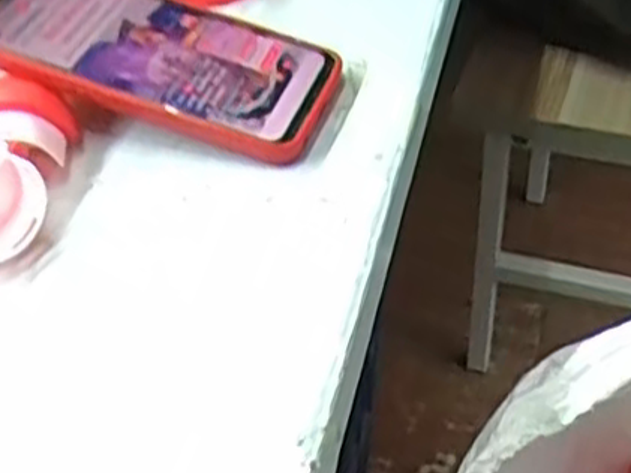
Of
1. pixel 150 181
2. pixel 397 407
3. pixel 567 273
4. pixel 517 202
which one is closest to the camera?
pixel 150 181

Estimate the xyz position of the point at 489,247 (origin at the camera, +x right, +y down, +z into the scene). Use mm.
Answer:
(190, 12, 1060)

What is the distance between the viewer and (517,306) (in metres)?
1.217

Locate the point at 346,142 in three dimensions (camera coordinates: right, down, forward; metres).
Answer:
(0.014, -0.042, 0.439)

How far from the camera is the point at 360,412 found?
1.021 m

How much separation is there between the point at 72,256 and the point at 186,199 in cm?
5.4

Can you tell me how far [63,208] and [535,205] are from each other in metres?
1.058

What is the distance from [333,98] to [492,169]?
1.862ft

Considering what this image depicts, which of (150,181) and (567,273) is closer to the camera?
(150,181)

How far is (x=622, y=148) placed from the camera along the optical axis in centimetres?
88.0

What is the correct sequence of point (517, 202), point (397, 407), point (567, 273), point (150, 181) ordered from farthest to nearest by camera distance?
point (517, 202) > point (397, 407) > point (567, 273) > point (150, 181)

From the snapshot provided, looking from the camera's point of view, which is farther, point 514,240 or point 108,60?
point 514,240

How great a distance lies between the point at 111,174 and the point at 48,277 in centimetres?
6.3

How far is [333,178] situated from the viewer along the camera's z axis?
1.377 ft

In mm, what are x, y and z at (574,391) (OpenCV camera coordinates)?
(116, 69, 431)

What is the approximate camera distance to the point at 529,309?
1.211 metres

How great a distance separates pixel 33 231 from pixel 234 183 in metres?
0.086

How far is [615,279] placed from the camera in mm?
1023

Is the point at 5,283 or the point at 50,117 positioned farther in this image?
the point at 50,117

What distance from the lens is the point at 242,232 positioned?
0.408m

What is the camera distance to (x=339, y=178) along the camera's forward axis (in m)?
0.419

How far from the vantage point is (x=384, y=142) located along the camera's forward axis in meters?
0.430

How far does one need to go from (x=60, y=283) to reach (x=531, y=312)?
0.902 m
